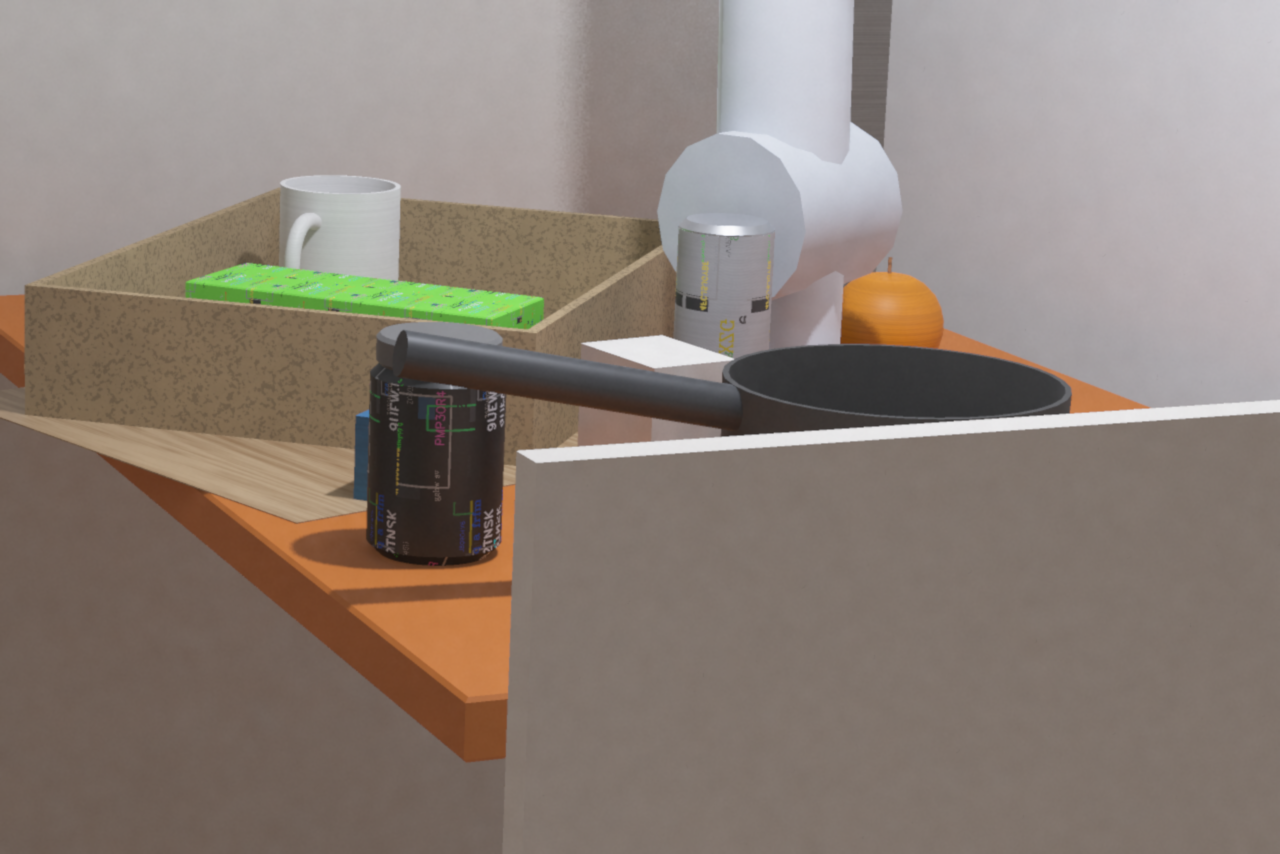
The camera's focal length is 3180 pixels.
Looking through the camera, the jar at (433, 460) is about one hundred fifty-two centimetres away.
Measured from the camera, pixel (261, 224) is two hundred twelve centimetres away.
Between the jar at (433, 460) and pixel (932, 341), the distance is fifty-five centimetres.
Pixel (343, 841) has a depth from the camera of two hundred forty centimetres.
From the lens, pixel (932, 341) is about one hundred ninety-eight centimetres away.
